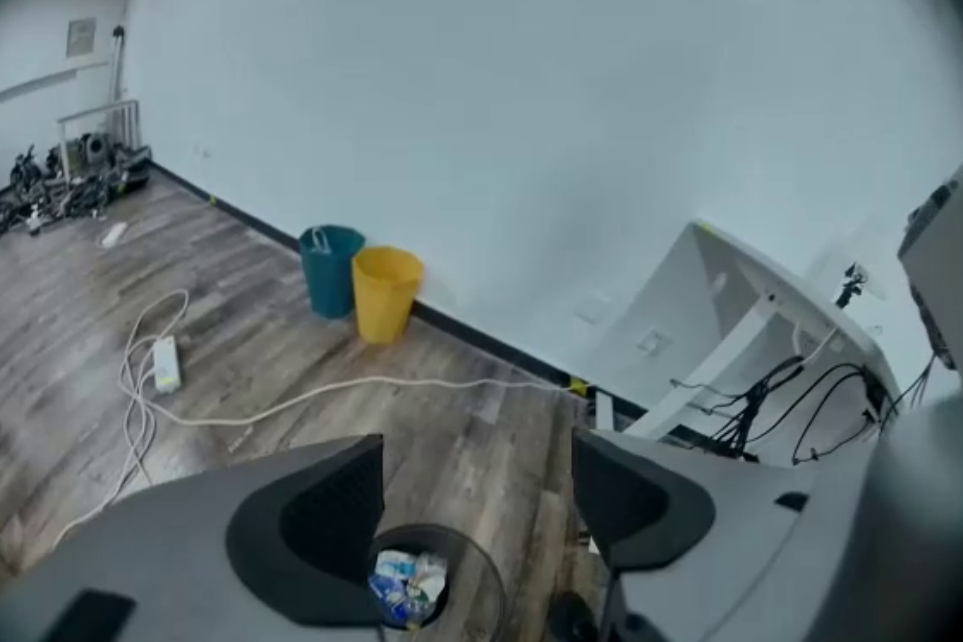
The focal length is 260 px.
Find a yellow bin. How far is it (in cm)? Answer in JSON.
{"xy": [392, 289], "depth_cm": 78.9}
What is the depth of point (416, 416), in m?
0.780
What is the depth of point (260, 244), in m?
1.201
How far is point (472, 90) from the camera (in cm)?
64.0
